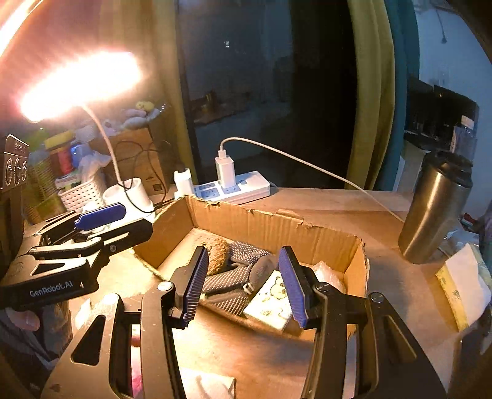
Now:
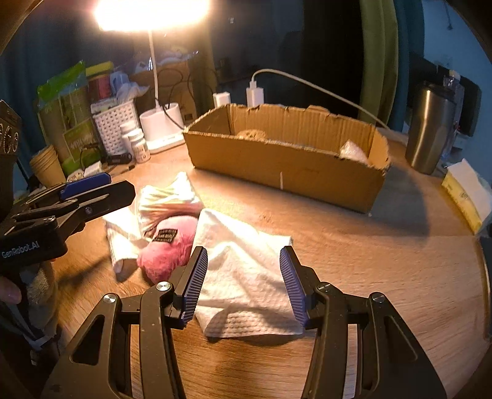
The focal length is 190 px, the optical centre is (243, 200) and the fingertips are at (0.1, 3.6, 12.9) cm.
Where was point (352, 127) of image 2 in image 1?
[332, 239]
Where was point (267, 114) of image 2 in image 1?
[229, 213]
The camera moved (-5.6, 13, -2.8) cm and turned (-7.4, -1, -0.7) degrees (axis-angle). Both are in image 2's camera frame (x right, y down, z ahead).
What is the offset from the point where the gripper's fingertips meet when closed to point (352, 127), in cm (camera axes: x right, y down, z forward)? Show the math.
In image 1: (332, 239)
Lens distortion: too large to triangulate
Depth ~ 23.3 cm
Right of the camera ~ 16.4 cm
Down from the camera ~ -10.9 cm
From the fingertips = (right, down, depth) - fingertips = (16.4, -10.9, 23.3) - (0.1, 3.6, 12.9) = (16.3, -14.5, 10.4) cm
Between the fingers? no
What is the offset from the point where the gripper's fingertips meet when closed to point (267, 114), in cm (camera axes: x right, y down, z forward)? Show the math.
In image 1: (229, 213)
Lens distortion: too large to triangulate
Depth ~ 29.3 cm
Right of the camera ~ 4.1 cm
Down from the camera ~ -14.6 cm
From the fingertips = (right, down, depth) - fingertips = (4.1, -14.6, 29.3) - (0.1, 3.6, 12.9) = (4.0, -18.2, 16.4) cm
Between the fingers? no
